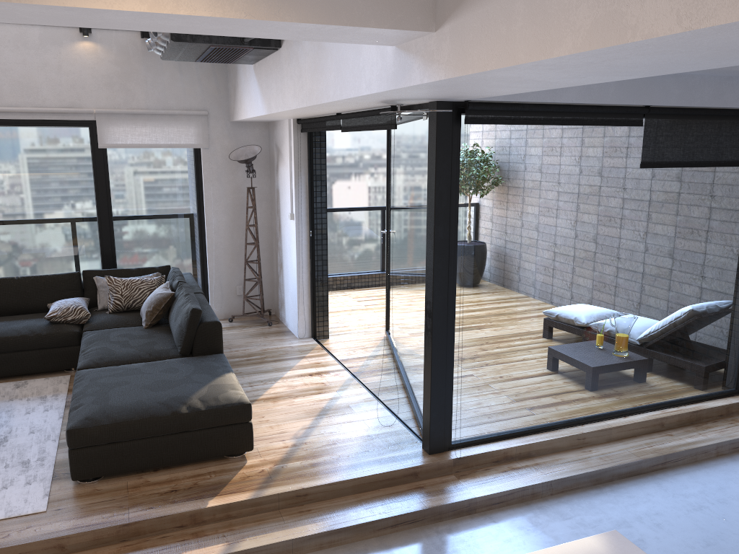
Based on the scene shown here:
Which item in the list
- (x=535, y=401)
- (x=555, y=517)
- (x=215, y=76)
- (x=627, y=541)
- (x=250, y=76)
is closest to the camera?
(x=627, y=541)

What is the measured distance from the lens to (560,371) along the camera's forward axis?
163 inches

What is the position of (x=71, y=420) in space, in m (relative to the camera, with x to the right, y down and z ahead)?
(-1.64, 0.73, 3.51)

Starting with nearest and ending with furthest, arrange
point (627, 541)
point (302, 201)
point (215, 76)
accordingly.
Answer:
point (627, 541) → point (302, 201) → point (215, 76)

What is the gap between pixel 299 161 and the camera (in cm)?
582

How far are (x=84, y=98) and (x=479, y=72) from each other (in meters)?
5.03

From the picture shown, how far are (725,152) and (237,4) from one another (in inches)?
135

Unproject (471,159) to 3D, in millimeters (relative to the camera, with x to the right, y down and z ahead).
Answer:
(573, -718, 3593)

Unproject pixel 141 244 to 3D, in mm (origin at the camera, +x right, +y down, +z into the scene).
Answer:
(-2307, -425, 6484)

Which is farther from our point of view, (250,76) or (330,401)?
(250,76)

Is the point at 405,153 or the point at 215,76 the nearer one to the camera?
the point at 405,153

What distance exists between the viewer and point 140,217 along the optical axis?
6428 mm

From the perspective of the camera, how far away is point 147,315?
5.22 metres

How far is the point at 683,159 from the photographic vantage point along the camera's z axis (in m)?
4.03

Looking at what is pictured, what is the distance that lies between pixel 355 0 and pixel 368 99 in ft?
3.73

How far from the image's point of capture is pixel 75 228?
6229mm

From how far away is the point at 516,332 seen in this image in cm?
395

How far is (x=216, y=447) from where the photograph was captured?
3729 mm

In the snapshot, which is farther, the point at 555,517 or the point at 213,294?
the point at 213,294

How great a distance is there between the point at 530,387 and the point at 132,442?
7.90ft

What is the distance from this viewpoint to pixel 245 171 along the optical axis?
6.63 meters

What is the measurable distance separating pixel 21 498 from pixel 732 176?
15.7 ft

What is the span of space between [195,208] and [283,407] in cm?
290
